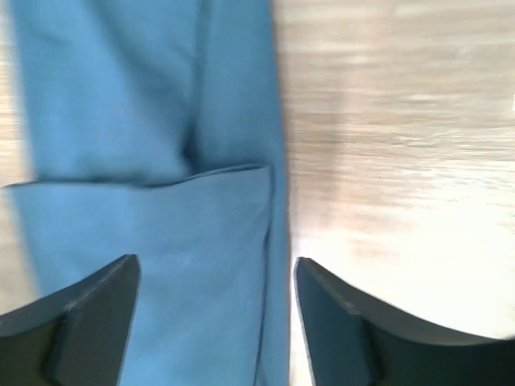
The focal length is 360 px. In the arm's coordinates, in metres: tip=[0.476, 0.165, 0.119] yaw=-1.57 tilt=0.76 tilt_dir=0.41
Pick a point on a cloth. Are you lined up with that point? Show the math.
Cloth: pixel (151, 100)
Spot straight below the gripper: (263, 227)
Error right in the picture ≈ -0.073 m
Error up in the picture ≈ 0.077 m
Picture right, in the arm's axes = (cos(yaw), sin(yaw)) = (cos(-1.57), sin(-1.57)) = (0.001, -1.000)
Picture up, in the arm's axes = (-sin(yaw), cos(yaw)) = (1.000, 0.001)
Move = error right × picture right + error up × picture up = -0.073 × (0.001, -1.000) + 0.077 × (1.000, 0.001) = (0.077, 0.073) m
New position = tip + move = (0.476, 0.165) + (0.077, 0.073) = (0.553, 0.238) m
Length of the move = √(0.077² + 0.073²) = 0.106 m
Lined up (within 0.02 m)? 0.106 ≥ 0.02, so no
